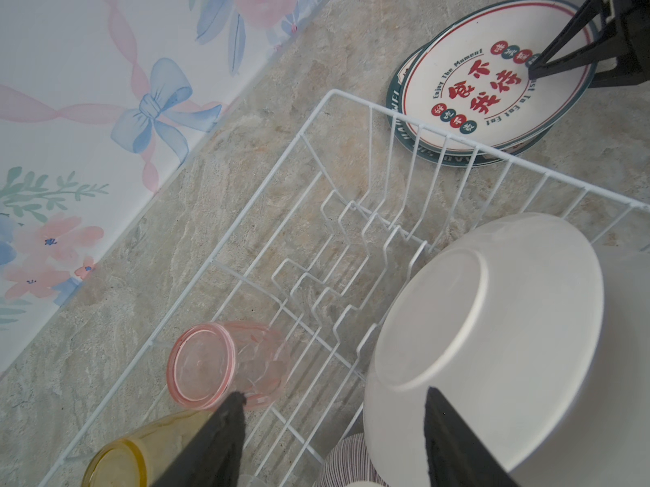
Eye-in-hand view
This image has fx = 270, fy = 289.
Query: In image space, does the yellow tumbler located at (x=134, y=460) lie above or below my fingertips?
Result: below
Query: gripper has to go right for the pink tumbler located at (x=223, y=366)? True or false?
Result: false
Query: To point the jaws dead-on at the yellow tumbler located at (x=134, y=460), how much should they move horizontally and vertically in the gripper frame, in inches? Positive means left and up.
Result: (5.9, -5.7)
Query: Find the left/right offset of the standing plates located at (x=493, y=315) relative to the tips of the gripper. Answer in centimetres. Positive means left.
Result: -8.9
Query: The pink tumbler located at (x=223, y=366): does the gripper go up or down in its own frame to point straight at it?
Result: down
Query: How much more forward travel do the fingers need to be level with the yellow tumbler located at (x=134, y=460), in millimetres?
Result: 63
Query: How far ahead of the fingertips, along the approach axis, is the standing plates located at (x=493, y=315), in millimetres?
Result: 52
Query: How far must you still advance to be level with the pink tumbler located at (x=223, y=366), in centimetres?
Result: 9.6
